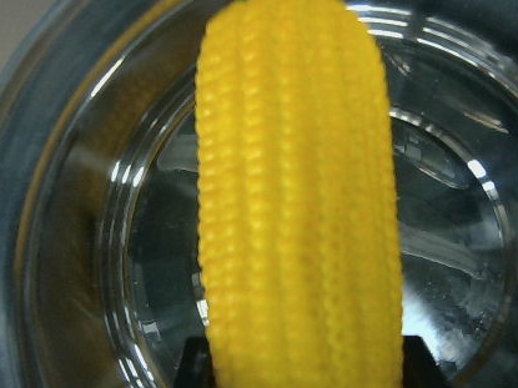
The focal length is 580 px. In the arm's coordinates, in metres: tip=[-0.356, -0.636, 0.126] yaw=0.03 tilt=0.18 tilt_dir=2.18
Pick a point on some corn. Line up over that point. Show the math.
Corn: at (298, 253)
Spot straight below the gripper: (301, 368)
Gap right in the picture ≈ 0.000 m
Gap up in the picture ≈ 0.035 m
Picture right, in the arm's axes = (cos(yaw), sin(yaw)) = (cos(0.03), sin(0.03)) = (1.000, 0.030)
Picture up, in the arm's axes = (-sin(yaw), cos(yaw)) = (-0.030, 1.000)
Move = gap right × picture right + gap up × picture up = 0.000 × (1.000, 0.030) + 0.035 × (-0.030, 1.000) = (-0.001, 0.035) m
New position = tip + move = (-0.356, -0.636) + (-0.001, 0.035) = (-0.357, -0.601) m
Distance to move = √((-0.001)² + 0.035²) = 0.035 m
Lined up already (within 0.02 m)? 0.035 ≥ 0.02, so no
